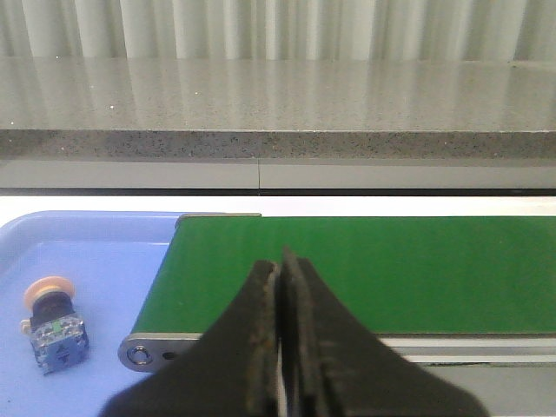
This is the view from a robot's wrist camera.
Between the spot at 456,241 and the spot at 204,55, the one that lies farther from the camera is the spot at 204,55.
The straight-line distance between the spot at 204,55 and the spot at 232,122 is 0.502 m.
Measured in 3D, the distance from the spot at 354,29 to the spot at 456,241 is 0.749 m.
From the viewpoint of this photo, the spot at 121,28 is 1.016 m away.
Out of the spot at 97,137 and the spot at 130,375, the one further from the camera is the spot at 97,137.
The distance from the camera to the spot at 354,29 exceeds that to the spot at 232,122 by 0.395 m.
The Euclidean distance from the spot at 130,375 to the spot at 97,137 measures 0.343 m.
